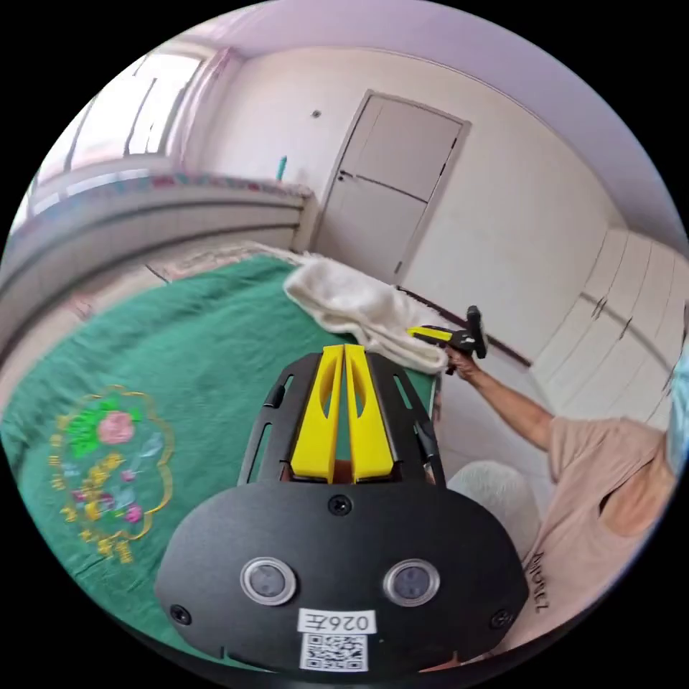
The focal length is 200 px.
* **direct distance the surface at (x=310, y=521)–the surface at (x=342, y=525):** 0.9 centimetres
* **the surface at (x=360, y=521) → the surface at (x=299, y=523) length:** 1.6 centimetres
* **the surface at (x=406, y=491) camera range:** 4.9 centimetres
